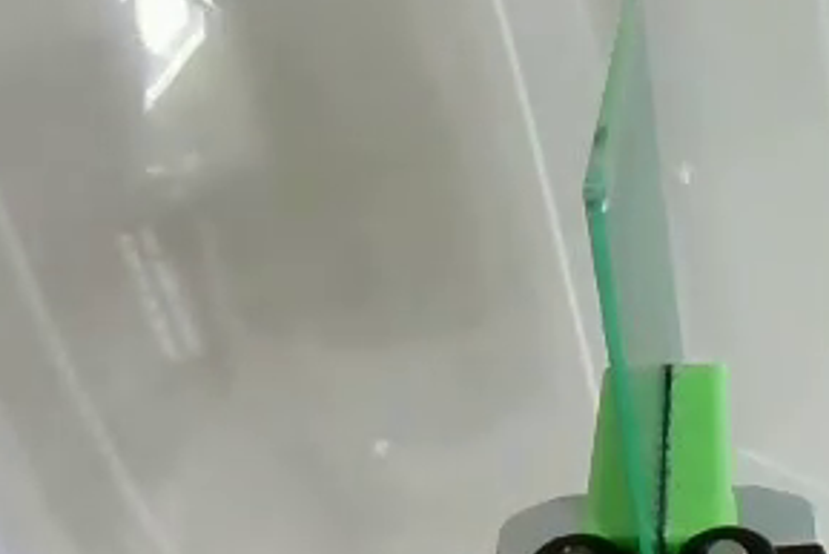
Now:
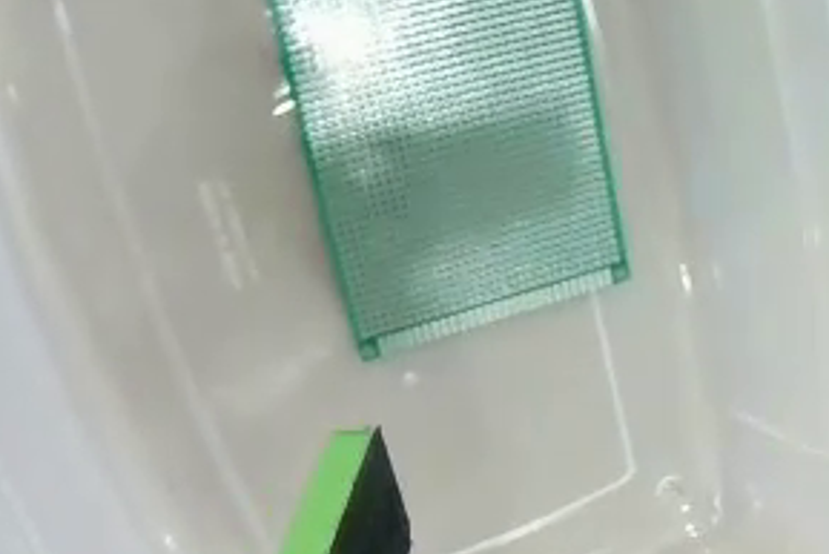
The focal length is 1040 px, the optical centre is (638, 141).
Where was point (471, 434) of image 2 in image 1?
[439, 497]
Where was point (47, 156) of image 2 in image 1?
out of view
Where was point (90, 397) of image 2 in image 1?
out of view
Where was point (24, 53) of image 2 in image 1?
out of view
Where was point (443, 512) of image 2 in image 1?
out of view
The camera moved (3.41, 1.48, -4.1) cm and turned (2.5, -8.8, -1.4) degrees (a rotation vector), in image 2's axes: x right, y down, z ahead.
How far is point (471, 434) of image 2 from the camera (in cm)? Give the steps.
Match in image 1: (439, 497)
Lens distortion: too large to triangulate
Depth ≈ 29.1 cm
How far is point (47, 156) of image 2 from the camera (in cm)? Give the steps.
Match in image 1: out of view, so can't triangulate
Depth ≈ 23.4 cm
